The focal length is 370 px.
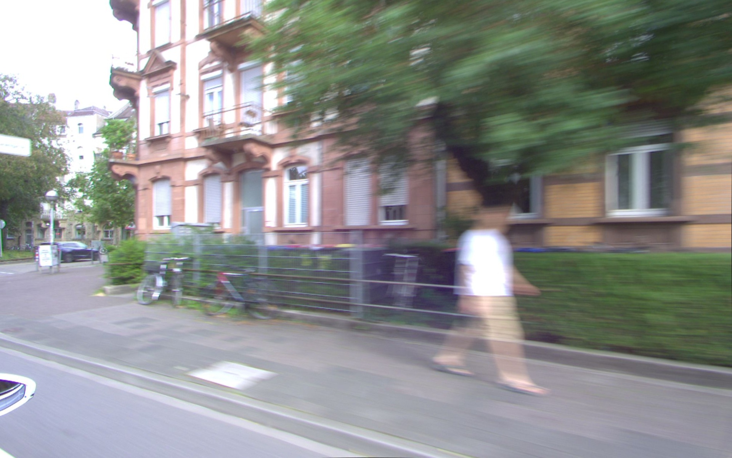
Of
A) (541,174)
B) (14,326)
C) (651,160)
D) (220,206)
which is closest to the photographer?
(541,174)

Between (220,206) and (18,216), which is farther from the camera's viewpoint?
(18,216)

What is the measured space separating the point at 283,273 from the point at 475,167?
12.4 feet

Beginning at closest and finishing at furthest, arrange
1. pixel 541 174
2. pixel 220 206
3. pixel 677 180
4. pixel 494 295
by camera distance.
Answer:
pixel 541 174 → pixel 494 295 → pixel 677 180 → pixel 220 206

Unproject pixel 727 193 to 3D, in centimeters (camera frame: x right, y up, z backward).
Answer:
(706, 80, -731)

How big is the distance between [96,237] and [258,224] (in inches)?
2017

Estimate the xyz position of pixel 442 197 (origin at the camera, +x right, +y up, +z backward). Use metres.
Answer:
(2.03, 0.99, -10.08)

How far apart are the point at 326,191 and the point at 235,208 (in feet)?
13.7

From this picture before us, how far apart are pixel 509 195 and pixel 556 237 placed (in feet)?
12.5

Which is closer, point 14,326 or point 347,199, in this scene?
point 14,326

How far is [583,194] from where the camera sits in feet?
27.7

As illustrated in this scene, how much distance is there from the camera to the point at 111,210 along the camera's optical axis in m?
20.8

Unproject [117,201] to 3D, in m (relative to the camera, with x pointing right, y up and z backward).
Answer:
(-14.18, 1.88, -21.32)

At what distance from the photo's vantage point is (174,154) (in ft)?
50.0

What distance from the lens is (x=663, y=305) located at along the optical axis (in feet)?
12.3

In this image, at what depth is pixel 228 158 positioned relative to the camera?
13600 millimetres

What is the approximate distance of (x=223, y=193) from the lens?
14.1m

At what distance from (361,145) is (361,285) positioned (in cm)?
218

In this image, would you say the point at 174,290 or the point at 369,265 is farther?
the point at 174,290

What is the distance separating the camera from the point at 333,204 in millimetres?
11526

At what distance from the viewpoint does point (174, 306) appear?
7.94 m

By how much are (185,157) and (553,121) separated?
14712 mm

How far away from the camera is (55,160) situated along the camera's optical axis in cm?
2854
